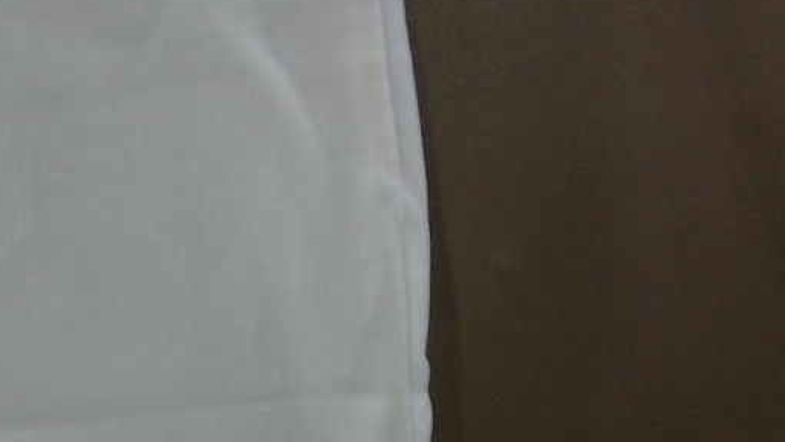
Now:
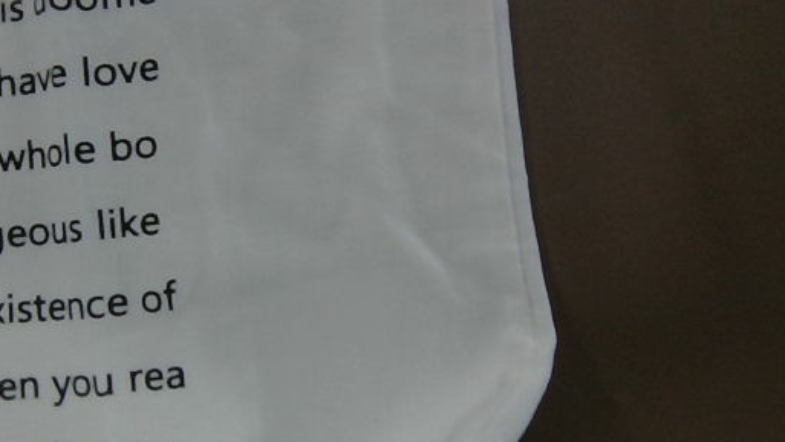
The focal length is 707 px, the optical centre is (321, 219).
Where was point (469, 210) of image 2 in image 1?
[323, 6]
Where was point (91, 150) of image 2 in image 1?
out of view
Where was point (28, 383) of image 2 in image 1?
out of view
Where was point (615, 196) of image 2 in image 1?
out of view
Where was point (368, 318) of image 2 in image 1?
[186, 149]
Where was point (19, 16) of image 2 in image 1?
out of view
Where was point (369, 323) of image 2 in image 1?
[188, 155]
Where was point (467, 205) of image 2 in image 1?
[322, 0]
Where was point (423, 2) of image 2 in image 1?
out of view
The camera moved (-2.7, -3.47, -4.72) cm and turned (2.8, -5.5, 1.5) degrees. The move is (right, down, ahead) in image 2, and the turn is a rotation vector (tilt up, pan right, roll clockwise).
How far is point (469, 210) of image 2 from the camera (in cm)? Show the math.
Match in image 1: (323, 6)
Lens distortion: small
Corrected for the turn = (323, 6) rotated by (-2.8, 5.5, -1.5) degrees = (386, 41)
Disparity in y = 41 - 210 = -169 px
Pixels from centre = 41 - 219 = -178 px
Depth = (focal length * move down - pixels from centre * move ahead) / disparity = (707 * (-3.47) - (-178) * (-4.72)) / (-169) = (-2453.29 - 840.16) / (-169) = -3293.45 / (-169) = 19.5 cm
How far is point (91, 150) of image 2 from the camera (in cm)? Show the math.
Match in image 1: out of view, so can't triangulate
Estimated depth: about 20.8 cm
